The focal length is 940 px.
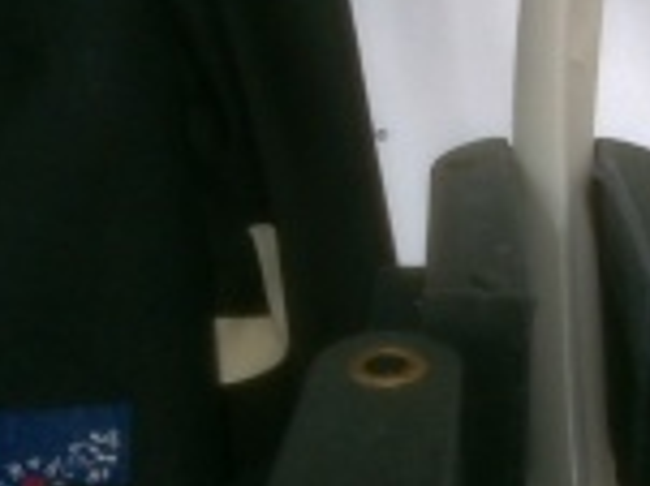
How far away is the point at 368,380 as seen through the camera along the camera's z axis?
66 millimetres

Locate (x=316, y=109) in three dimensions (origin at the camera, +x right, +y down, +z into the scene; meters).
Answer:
(-0.002, -0.041, 0.286)

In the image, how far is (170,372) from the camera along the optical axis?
10.84 inches

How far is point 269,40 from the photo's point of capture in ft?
1.001

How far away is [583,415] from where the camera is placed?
85 millimetres

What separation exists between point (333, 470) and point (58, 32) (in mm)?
274

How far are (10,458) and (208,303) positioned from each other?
6.7cm

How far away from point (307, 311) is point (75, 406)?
6.6cm

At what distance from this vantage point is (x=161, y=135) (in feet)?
0.991

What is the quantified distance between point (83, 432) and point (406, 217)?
10.5 centimetres

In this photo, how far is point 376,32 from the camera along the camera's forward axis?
0.783 feet

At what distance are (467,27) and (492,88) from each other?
1.8 centimetres

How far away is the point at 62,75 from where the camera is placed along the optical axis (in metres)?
0.298

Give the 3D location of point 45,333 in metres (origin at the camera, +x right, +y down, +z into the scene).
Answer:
(-0.072, 0.023, 0.264)

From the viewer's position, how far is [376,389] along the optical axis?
0.213 ft

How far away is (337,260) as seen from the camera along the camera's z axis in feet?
0.906

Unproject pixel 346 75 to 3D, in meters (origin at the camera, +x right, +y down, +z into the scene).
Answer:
(0.007, -0.051, 0.281)
